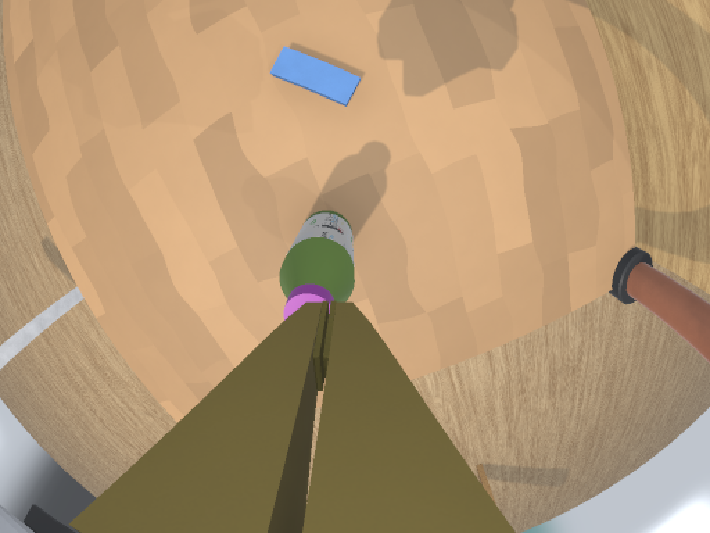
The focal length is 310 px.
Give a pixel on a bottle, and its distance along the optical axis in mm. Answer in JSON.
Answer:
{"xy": [319, 263], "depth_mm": 203}

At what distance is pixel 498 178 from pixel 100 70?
505 millimetres

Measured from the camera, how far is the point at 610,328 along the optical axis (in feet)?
4.23

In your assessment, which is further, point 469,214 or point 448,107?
point 469,214

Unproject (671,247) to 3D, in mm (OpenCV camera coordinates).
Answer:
(519, -31, 321)

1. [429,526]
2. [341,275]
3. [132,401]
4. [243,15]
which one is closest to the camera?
[429,526]

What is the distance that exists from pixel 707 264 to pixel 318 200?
1.858 feet

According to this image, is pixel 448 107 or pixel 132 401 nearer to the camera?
pixel 448 107

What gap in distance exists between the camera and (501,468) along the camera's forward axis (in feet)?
5.64

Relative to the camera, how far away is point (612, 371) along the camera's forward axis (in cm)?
142.4

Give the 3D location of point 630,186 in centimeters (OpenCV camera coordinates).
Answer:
(39.1, -11.3, 31.0)

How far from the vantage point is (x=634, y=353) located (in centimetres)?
138.6

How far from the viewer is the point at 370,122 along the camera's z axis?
0.29 m

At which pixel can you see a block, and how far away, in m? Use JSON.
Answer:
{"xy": [315, 75], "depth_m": 0.254}

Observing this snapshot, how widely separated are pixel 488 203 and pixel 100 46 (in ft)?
1.72

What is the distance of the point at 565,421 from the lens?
1566 mm

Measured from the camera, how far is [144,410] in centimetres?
144.0

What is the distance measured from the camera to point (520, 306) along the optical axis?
37.3cm

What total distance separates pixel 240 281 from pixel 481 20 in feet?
1.34
